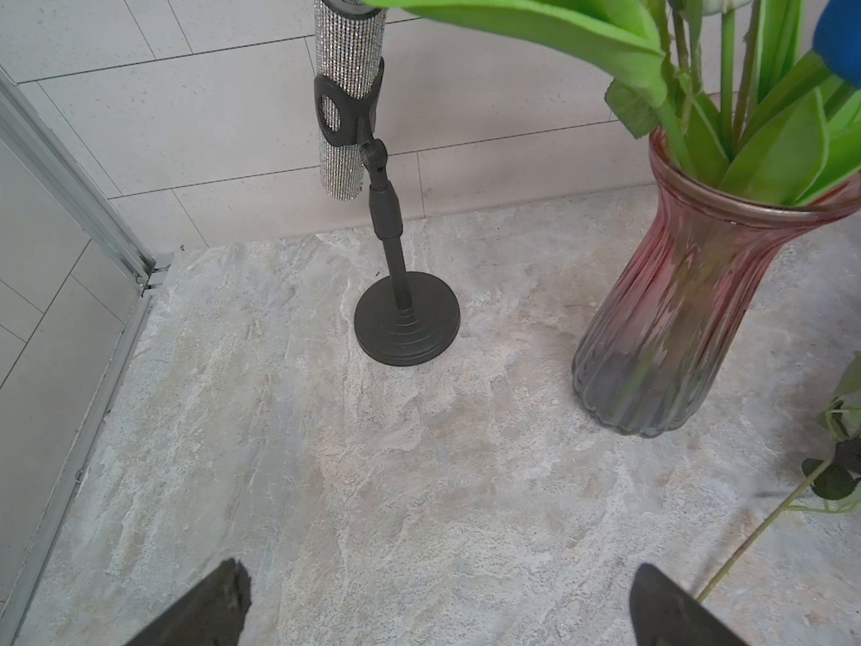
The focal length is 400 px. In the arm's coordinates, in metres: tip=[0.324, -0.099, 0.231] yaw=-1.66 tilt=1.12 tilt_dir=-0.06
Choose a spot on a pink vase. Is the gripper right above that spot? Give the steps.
Pink vase: pixel (662, 329)
Going straight down, the gripper lands at: (464, 638)
Offset right in the picture ≈ 0.139 m
Offset up in the picture ≈ 0.149 m
Picture right, in the arm's axes = (cos(yaw), sin(yaw)) = (cos(-1.66), sin(-1.66)) = (-0.089, -0.996)
Picture up, in the arm's axes = (-sin(yaw), cos(yaw)) = (0.996, -0.089)
Move = offset right × picture right + offset up × picture up = 0.139 × (-0.089, -0.996) + 0.149 × (0.996, -0.089) = (0.136, -0.152) m
Goal = tip + move = (0.324, -0.099) + (0.136, -0.152) = (0.460, -0.251) m
Length of the move = √(0.136² + (-0.152)²) = 0.204 m
Lined up (within 0.02 m)? 0.204 ≥ 0.02, so no
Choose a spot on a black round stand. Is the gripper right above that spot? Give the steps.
Black round stand: pixel (403, 337)
Going straight down, the gripper lands at: (464, 638)
Offset right in the picture ≈ -0.051 m
Offset up in the picture ≈ 0.234 m
Picture right, in the arm's axes = (cos(yaw), sin(yaw)) = (cos(-1.66), sin(-1.66)) = (-0.089, -0.996)
Picture up, in the arm's axes = (-sin(yaw), cos(yaw)) = (0.996, -0.089)
Move = offset right × picture right + offset up × picture up = -0.051 × (-0.089, -0.996) + 0.234 × (0.996, -0.089) = (0.238, 0.030) m
Goal = tip + move = (0.324, -0.099) + (0.238, 0.030) = (0.562, -0.069) m
Length of the move = √(0.238² + 0.030²) = 0.240 m
Lined up (within 0.02 m)? 0.240 ≥ 0.02, so no
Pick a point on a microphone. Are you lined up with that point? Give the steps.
Microphone: pixel (347, 21)
Going straight down, the gripper lands at: (464, 638)
Offset right in the picture ≈ -0.044 m
Offset up in the picture ≈ 0.240 m
Picture right, in the arm's axes = (cos(yaw), sin(yaw)) = (cos(-1.66), sin(-1.66)) = (-0.089, -0.996)
Picture up, in the arm's axes = (-sin(yaw), cos(yaw)) = (0.996, -0.089)
Move = offset right × picture right + offset up × picture up = -0.044 × (-0.089, -0.996) + 0.240 × (0.996, -0.089) = (0.243, 0.022) m
Goal = tip + move = (0.324, -0.099) + (0.243, 0.022) = (0.567, -0.077) m
Length of the move = √(0.243² + 0.022²) = 0.244 m
Lined up (within 0.02 m)? 0.244 ≥ 0.02, so no
